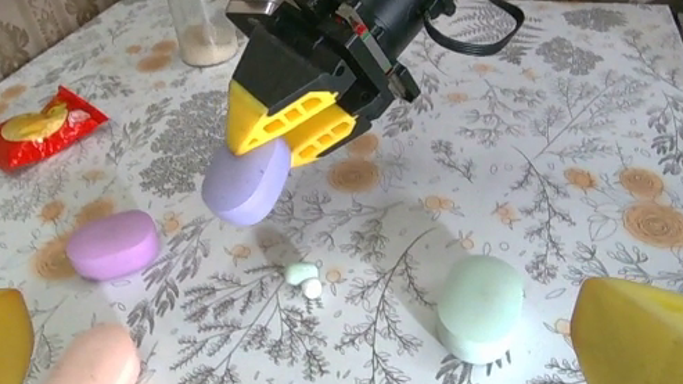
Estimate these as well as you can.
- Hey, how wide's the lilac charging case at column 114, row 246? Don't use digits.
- Six centimetres.
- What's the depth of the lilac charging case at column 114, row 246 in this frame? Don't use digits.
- Thirty-five centimetres.
